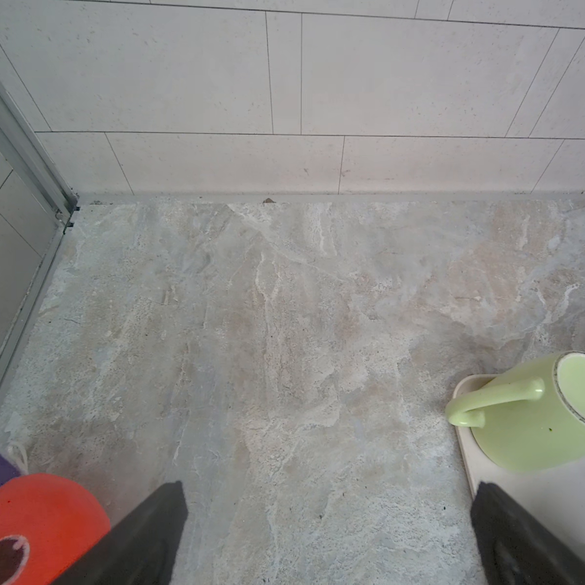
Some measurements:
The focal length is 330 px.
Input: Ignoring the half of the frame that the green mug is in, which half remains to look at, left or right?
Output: Left
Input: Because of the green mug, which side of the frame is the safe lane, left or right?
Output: Left
